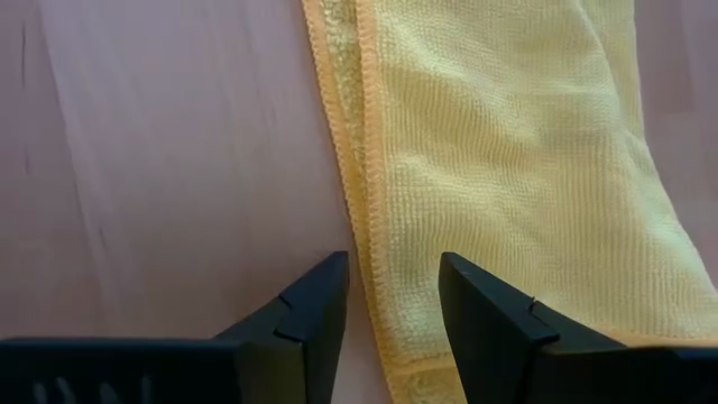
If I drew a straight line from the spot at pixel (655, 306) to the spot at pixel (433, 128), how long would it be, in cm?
12cm
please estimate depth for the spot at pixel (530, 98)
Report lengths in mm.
141mm
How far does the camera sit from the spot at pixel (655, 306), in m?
0.14m
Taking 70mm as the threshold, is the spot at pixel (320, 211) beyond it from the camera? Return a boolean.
True
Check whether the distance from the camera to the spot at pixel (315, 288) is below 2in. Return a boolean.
False
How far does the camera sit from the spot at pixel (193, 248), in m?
0.09m
